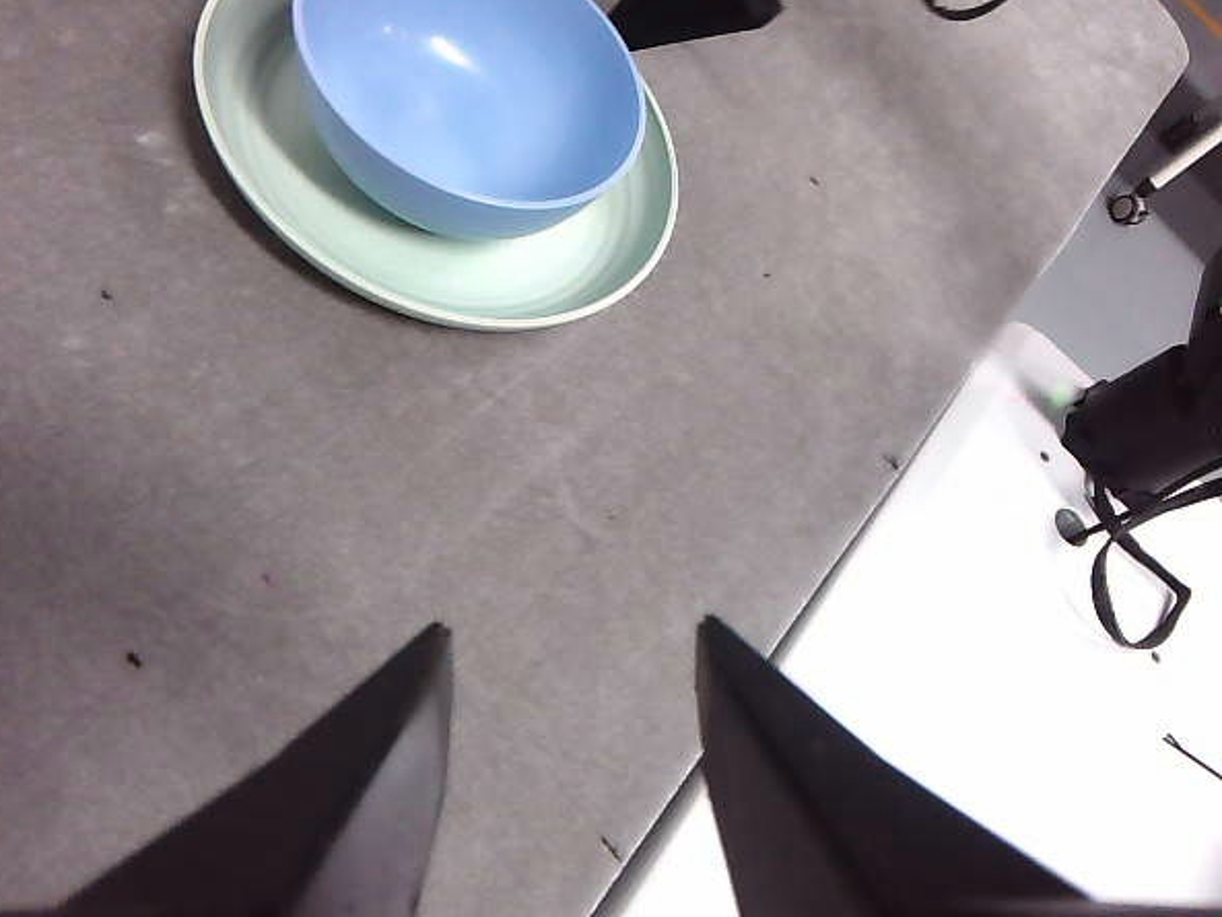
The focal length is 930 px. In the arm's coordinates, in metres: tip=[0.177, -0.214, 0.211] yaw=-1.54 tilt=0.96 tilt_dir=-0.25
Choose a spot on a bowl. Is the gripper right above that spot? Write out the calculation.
Bowl: at (462, 75)
Spot straight below the gripper: (351, 843)
Error right in the image: about 0.007 m
Error up in the image: about 0.306 m
Image right, in the arm's axes = (cos(yaw), sin(yaw)) = (cos(-1.54), sin(-1.54)) = (0.031, -1.000)
Image up, in the arm's axes = (-sin(yaw), cos(yaw)) = (1.000, 0.031)
Move = error right * image right + error up * image up = 0.007 * (0.031, -1.000) + 0.306 * (1.000, 0.031) = (0.306, 0.002) m
Target = tip + move = (0.177, -0.214) + (0.306, 0.002) = (0.483, -0.212) m
Distance to move = sqrt(0.306^2 + 0.002^2) = 0.306 m
Lined up (within 0.02 m)? 0.306 >= 0.02, so no
